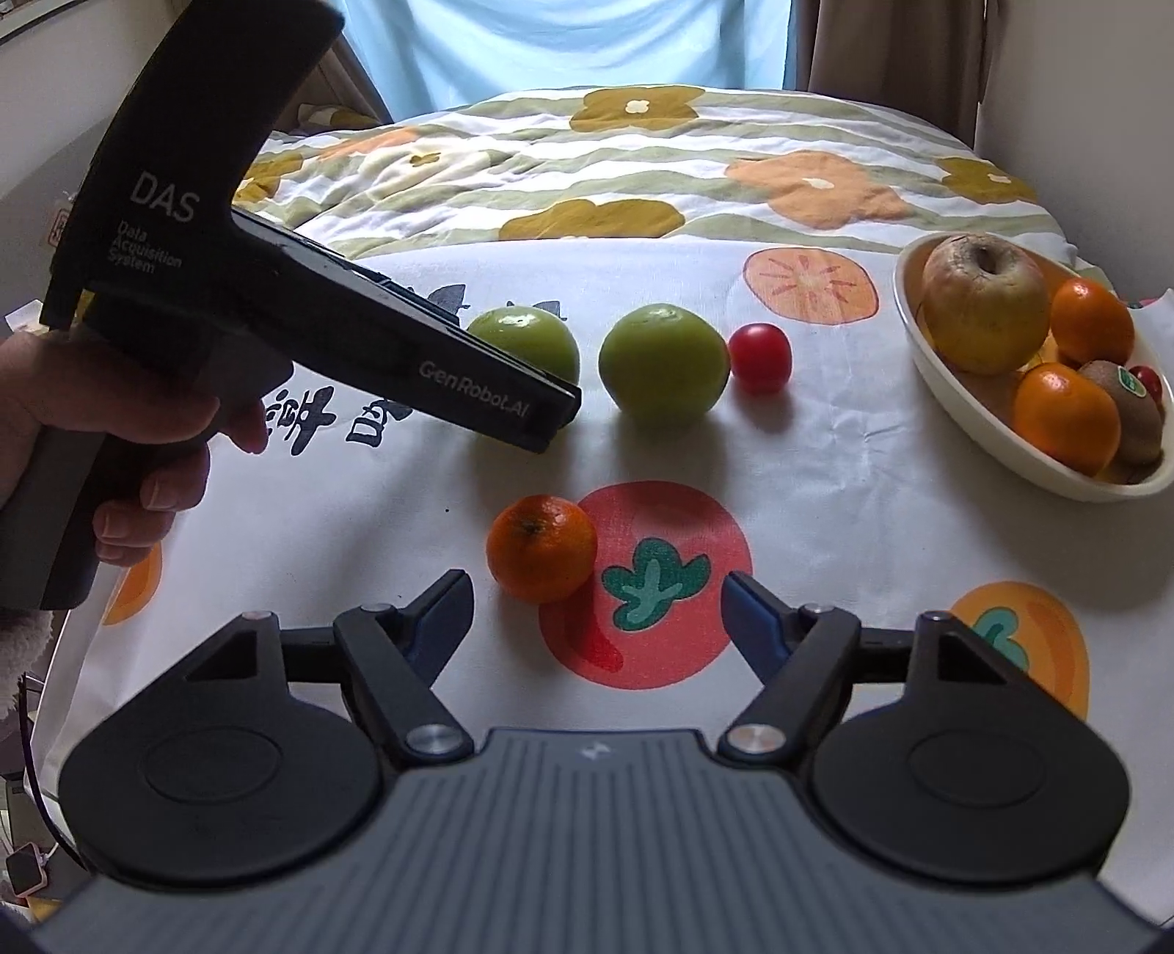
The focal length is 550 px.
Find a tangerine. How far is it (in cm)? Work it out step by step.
Location: (541, 547)
Opposite edges: (485, 550), (597, 550)
Span in pixels = 597 - 485 = 112 px
Actual span ≈ 3.9 cm
Depth = focal length * actual span / span in pixels = 550 * 3.9 / 112 = 19.2 cm
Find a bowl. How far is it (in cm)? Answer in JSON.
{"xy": [954, 412], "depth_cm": 20.8}
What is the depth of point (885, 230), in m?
0.665
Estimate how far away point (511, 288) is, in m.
0.323
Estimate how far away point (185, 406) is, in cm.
10.9
